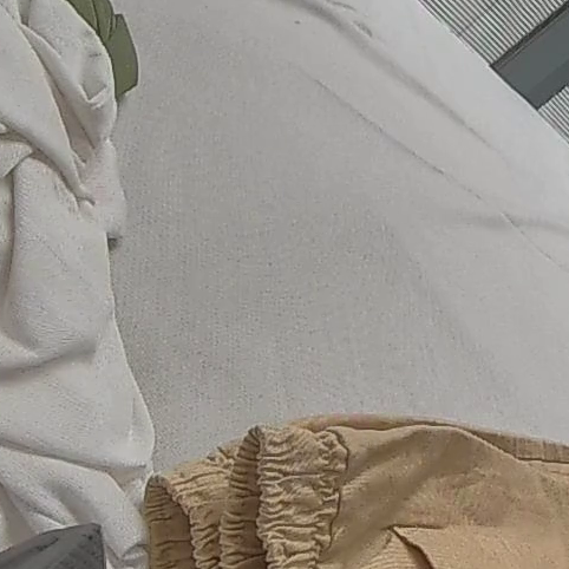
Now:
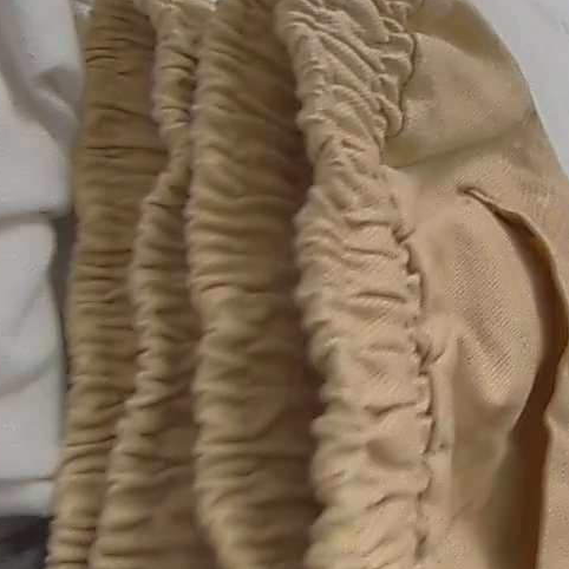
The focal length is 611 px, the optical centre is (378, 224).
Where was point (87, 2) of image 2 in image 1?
[140, 491]
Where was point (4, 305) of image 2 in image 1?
out of view
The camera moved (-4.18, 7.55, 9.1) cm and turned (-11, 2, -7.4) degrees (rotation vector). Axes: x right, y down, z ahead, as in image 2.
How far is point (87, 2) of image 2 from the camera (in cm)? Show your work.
In image 1: (140, 491)
Lens distortion: too large to triangulate
Depth by eye ≈ 9.3 cm
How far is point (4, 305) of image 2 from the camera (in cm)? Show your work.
In image 1: out of view, so can't triangulate
Depth by eye ≈ 7.1 cm
